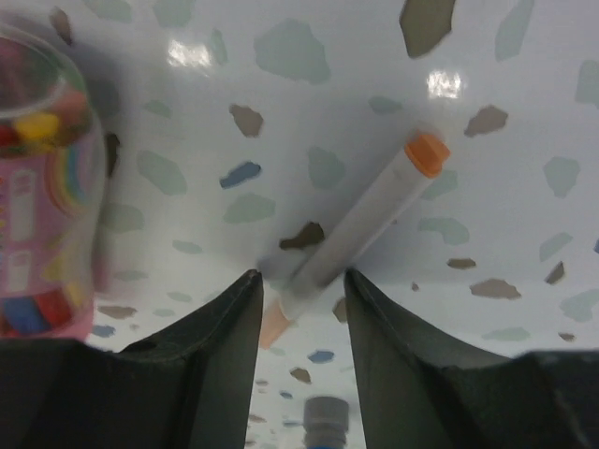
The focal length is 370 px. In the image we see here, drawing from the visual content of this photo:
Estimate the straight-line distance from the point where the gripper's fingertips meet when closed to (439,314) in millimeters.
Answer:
64

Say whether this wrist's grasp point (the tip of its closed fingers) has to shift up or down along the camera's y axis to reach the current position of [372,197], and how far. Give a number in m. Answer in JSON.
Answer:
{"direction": "up", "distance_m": 0.028}

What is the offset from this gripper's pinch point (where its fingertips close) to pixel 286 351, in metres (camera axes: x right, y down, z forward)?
(-0.009, 0.047, 0.046)

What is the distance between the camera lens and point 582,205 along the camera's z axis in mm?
116

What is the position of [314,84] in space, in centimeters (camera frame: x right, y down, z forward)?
(0.2, -3.9, 9.8)

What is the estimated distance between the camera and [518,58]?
8.8 cm

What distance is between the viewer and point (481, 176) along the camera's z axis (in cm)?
11.2

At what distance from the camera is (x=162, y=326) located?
7.50 inches

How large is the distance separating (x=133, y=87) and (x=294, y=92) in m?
0.05

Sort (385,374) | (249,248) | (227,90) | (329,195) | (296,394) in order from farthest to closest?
(296,394) → (249,248) → (329,195) → (227,90) → (385,374)

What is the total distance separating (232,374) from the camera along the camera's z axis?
88mm

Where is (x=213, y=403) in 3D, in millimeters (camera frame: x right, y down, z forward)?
(-18, 34, 72)

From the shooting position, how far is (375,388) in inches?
3.34

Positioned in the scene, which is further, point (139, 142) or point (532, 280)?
point (532, 280)

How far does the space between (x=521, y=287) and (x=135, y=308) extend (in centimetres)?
17.4

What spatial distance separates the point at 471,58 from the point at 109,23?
91 millimetres

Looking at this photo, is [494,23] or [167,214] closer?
[494,23]

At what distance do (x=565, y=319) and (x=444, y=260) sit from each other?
6.8cm

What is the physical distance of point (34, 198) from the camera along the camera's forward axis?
0.274 ft

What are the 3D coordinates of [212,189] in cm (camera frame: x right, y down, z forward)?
(-3.2, -1.4, 12.5)

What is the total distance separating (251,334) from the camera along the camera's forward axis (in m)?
0.12

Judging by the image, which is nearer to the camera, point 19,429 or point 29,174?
point 19,429

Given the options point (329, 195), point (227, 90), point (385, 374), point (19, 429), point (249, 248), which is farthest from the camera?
point (249, 248)

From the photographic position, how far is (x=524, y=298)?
0.15 meters

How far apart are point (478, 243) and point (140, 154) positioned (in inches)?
4.69

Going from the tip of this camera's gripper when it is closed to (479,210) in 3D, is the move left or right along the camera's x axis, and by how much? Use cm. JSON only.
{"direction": "right", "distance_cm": 5.8}
